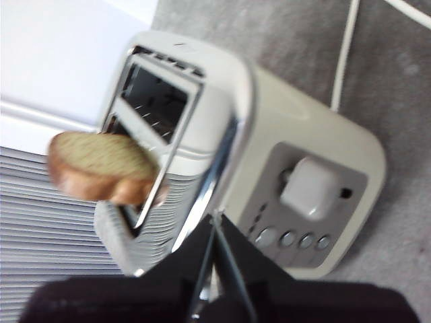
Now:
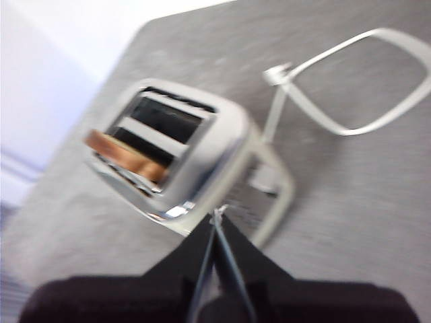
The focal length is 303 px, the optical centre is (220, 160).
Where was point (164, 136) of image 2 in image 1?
[148, 129]
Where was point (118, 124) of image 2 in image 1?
[112, 110]
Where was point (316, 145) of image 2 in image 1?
[429, 77]
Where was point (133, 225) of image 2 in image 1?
hidden
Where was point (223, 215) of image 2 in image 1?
on the gripper
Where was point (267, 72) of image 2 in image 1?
out of view
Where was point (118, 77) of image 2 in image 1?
[161, 27]
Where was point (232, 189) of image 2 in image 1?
[249, 217]
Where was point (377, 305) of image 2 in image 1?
on the gripper
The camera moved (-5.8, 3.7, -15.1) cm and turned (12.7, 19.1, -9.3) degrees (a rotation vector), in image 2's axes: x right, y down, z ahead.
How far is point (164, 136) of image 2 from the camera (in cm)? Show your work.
In image 1: (148, 129)
Lens distortion: small
With the camera's turn undone = (148, 129) rotated by (-12.7, -19.1, 9.3) degrees = (29, 175)
Shift in x = 29 - 164 = -135 px
Pixels from centre = 29 - 220 = -191 px
Depth = (focal length * move right - pixels from centre * move ahead) / shift = (303 * (-5.8) - (-191) * (-15.1)) / (-135) = (-1757.4 - 2884.1) / (-135) = -4641.5 / (-135) = 34.4 cm
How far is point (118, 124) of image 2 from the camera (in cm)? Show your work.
In image 1: (112, 110)
Lens distortion: small
With the camera's turn undone = (112, 110) rotated by (-12.7, -19.1, 9.3) degrees = (-12, 146)
Shift in x = -12 - 118 = -130 px
Pixels from centre = -12 - 220 = -232 px
Depth = (focal length * move right - pixels from centre * move ahead) / shift = (303 * (-5.8) - (-232) * (-15.1)) / (-130) = (-1757.4 - 3503.2) / (-130) = -5260.6 / (-130) = 40.5 cm
